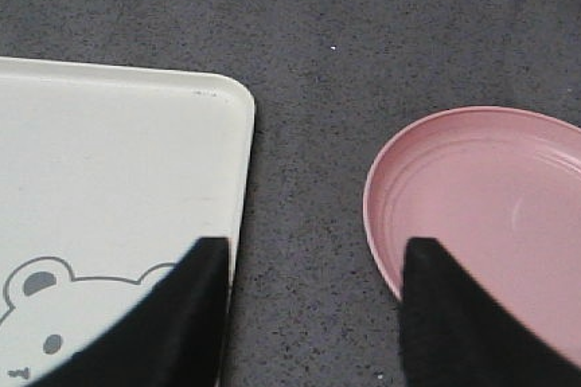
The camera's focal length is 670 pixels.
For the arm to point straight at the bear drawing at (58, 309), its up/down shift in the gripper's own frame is 15.2 cm down.
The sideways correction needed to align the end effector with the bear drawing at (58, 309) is 13.5 cm to the left.
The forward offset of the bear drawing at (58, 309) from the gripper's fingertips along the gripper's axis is 19.7 cm.
